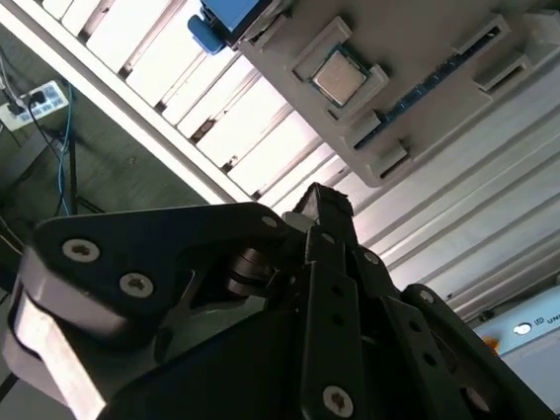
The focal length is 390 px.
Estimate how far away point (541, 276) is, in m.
0.430
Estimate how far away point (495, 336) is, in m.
0.428
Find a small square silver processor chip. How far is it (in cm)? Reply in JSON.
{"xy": [339, 78], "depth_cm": 31.4}
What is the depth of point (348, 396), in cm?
6.8
